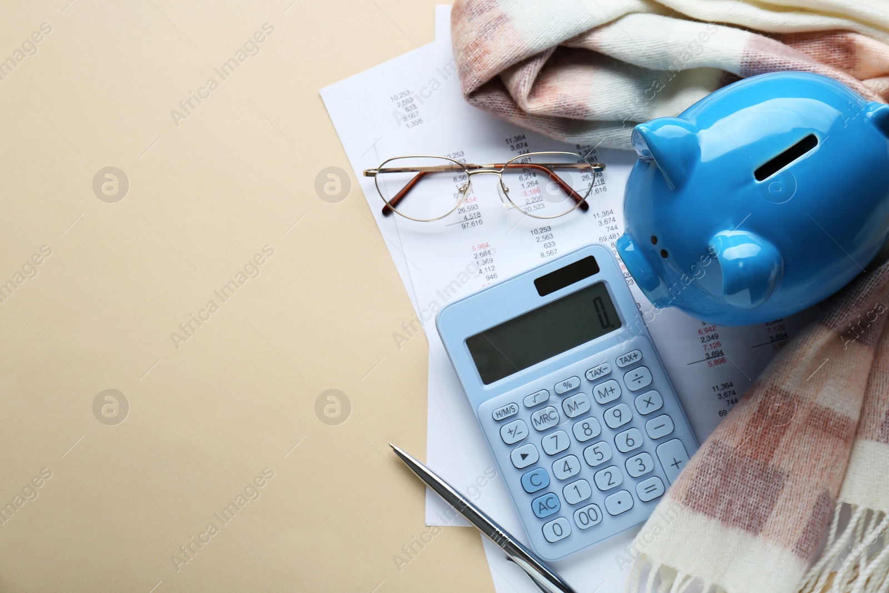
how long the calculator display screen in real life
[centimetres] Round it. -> about 8 centimeters
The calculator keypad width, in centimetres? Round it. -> about 10 centimeters
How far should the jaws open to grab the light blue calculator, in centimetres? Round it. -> about 10 centimeters
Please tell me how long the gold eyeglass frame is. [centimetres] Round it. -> about 14 centimeters
